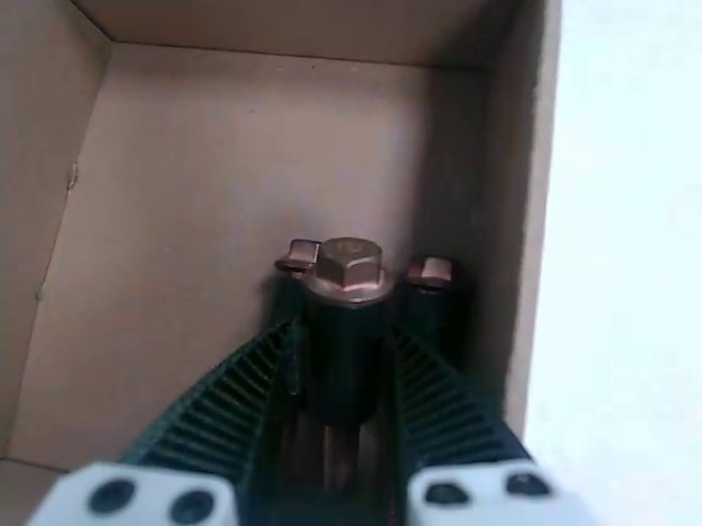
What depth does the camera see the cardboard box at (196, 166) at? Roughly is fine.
Approx. 7 inches
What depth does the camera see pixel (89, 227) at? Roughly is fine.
Approx. 7 inches
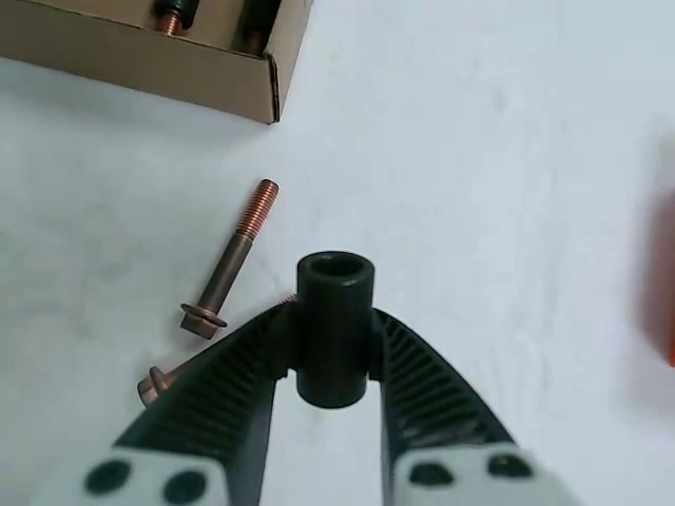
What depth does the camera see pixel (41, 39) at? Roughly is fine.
Approx. 8 inches
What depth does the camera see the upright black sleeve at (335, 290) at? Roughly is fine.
Approx. 5 inches
